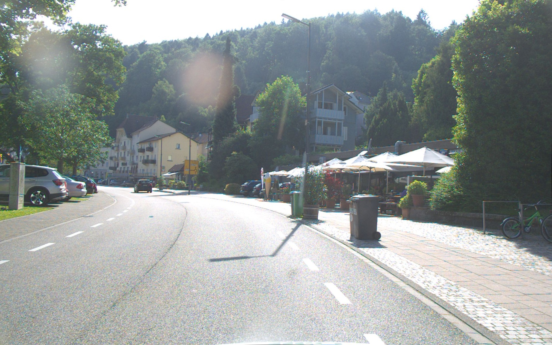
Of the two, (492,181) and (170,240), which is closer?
(170,240)

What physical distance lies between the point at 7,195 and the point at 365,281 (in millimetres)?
17725

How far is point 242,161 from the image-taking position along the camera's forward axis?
2196 inches

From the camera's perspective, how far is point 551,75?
13.2 metres

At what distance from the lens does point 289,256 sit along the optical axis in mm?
8816

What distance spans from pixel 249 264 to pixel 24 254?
14.1 feet

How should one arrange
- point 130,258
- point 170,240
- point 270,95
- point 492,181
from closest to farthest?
point 130,258
point 170,240
point 492,181
point 270,95

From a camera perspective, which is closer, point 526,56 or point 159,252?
point 159,252

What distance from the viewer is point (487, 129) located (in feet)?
48.7

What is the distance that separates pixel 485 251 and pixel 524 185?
596 centimetres

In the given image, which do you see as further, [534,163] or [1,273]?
[534,163]

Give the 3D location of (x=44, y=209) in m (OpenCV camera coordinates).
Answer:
(-9.21, 1.48, 18.12)

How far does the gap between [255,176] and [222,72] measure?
20082mm

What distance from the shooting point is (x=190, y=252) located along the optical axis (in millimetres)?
9166

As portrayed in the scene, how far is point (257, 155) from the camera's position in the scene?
57109 mm

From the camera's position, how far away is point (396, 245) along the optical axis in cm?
1032

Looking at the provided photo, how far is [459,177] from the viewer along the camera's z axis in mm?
16443

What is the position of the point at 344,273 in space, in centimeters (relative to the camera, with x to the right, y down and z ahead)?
(101, 155, 728)

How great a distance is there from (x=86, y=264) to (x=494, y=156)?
493 inches

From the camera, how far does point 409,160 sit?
21.1 m

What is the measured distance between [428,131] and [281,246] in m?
42.0

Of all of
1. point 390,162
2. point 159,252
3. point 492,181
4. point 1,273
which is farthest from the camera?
point 390,162

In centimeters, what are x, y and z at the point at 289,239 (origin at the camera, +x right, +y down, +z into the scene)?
(23, 161, 1124)
